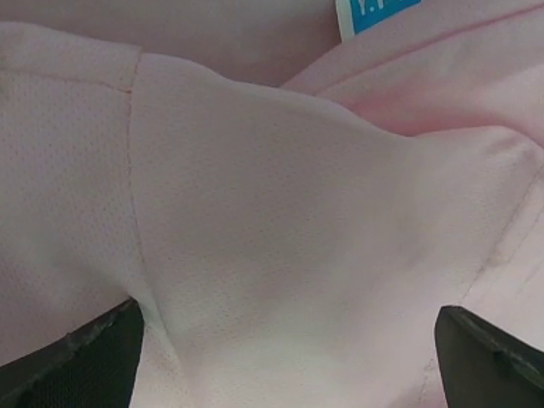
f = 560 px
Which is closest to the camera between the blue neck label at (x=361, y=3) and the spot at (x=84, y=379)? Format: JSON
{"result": "spot at (x=84, y=379)"}
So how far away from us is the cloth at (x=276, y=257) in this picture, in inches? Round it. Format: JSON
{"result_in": 6}
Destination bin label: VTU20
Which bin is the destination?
VTU20
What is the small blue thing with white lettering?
A fabric label or tag
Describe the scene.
Pale pink fabric, which looks like a garment, fills the view in soft folds. A blue and white tag shows at the top edge. Two dark gripper fingers reach in from the bottom corners.
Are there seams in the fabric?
Yes, stitched seams run along the fabric.
